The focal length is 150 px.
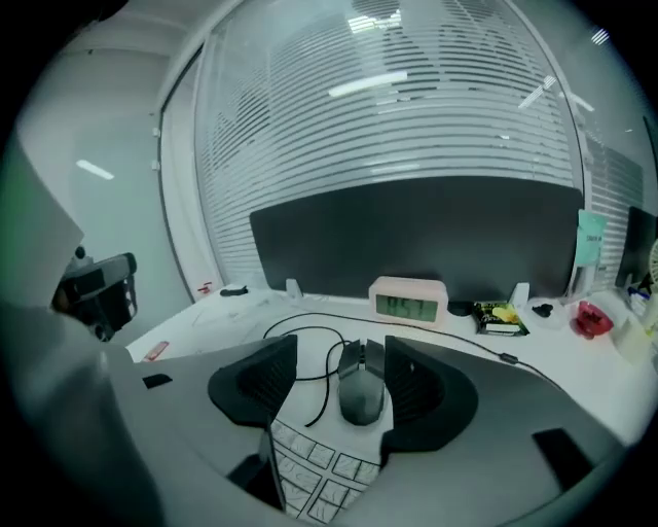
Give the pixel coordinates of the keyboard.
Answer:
[319,469]

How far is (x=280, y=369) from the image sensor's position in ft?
0.237

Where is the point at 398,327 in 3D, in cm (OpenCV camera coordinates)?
(11.9, 11.9, 25.3)

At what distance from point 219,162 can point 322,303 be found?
0.643 m

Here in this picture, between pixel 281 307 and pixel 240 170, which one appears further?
pixel 240 170

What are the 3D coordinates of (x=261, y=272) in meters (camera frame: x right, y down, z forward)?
(-0.256, 0.041, 0.537)

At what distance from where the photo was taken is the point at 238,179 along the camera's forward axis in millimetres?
451

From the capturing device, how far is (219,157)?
456 millimetres

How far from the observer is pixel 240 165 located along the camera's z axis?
0.429 metres

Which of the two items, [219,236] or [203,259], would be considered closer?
[219,236]

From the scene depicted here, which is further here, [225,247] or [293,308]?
[225,247]

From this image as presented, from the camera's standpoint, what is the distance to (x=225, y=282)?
640 mm

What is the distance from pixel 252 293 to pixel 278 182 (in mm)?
360

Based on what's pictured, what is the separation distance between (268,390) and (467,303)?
1.138 ft

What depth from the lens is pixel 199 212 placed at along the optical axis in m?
0.547

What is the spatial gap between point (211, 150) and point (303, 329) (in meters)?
0.760

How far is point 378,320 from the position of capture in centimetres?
28.3

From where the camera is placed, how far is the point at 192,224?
105.4 cm

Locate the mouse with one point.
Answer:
(362,387)
